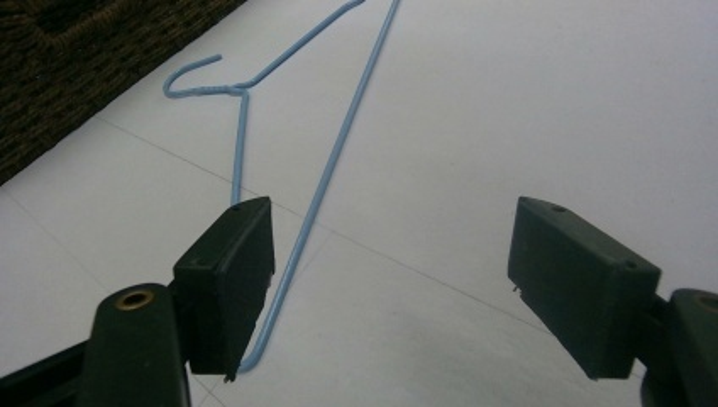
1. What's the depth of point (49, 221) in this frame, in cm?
25.9 centimetres.
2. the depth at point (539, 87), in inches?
8.8 inches.
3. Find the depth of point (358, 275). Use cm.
17.6 centimetres.
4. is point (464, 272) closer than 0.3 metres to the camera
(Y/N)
Y.
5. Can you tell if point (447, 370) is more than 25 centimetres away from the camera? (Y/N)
N.
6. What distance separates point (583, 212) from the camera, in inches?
6.6 inches.
